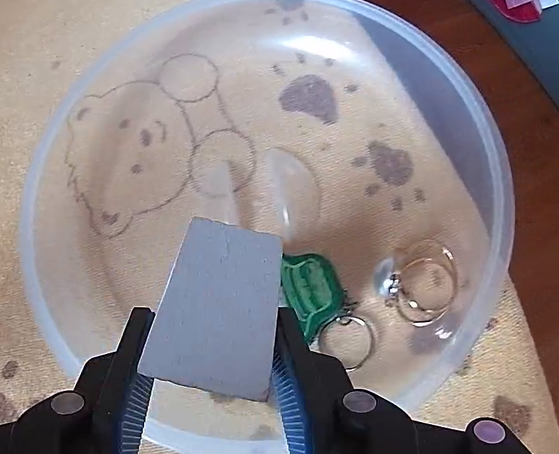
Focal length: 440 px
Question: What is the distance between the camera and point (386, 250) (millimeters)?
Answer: About 197 millimeters.

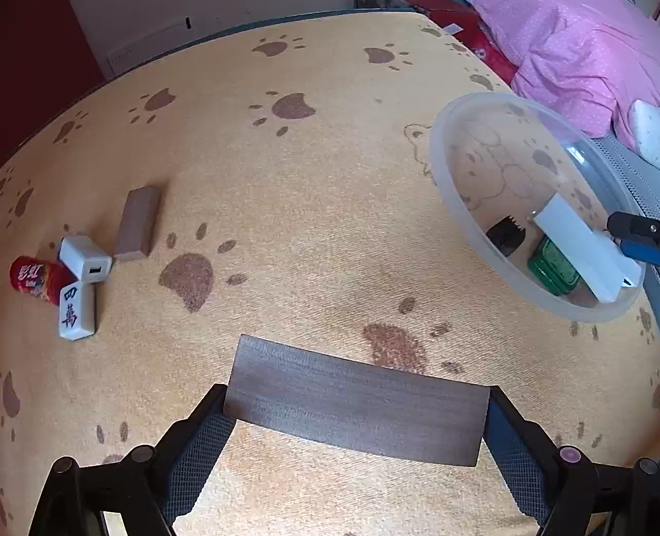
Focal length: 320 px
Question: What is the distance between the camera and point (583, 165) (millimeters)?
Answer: About 248 millimeters.

